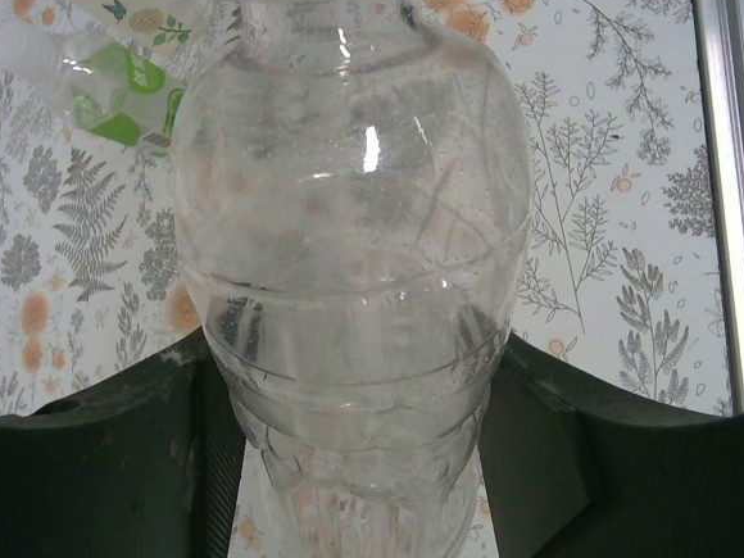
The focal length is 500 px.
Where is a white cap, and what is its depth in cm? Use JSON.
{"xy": [28, 51], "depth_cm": 29.9}
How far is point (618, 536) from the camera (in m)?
0.062
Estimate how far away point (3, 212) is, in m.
0.538
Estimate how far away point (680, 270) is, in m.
0.288
